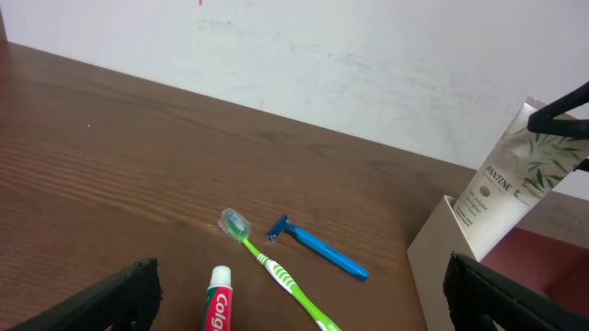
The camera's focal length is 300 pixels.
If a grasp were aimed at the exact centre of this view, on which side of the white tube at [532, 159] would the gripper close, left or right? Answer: Left.
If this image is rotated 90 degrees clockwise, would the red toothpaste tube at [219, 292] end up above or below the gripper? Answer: Above.
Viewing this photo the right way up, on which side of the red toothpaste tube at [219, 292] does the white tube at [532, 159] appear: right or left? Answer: Right.
